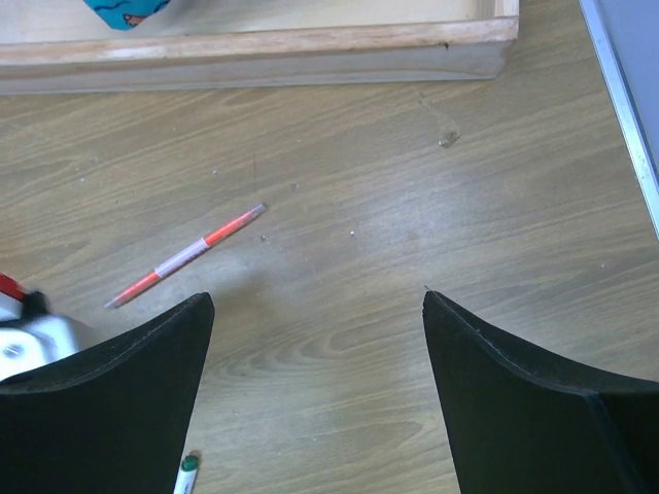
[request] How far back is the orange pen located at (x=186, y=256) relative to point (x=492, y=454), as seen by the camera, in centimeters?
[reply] 24.2 cm
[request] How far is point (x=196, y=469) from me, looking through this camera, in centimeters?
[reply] 31.6 cm
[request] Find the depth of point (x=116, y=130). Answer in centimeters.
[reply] 34.4 cm
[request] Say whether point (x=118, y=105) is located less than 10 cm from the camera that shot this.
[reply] Nope
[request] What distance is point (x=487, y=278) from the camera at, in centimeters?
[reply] 30.0 cm
